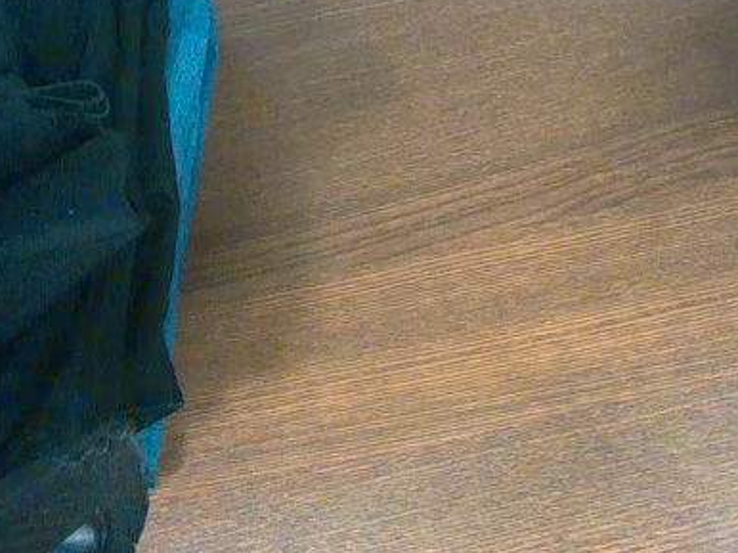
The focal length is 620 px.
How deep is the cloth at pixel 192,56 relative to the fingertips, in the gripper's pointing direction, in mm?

308

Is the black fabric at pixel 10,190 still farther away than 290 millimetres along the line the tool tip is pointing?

no

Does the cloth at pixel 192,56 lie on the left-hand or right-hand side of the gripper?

left

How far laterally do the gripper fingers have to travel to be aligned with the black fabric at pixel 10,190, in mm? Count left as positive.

162

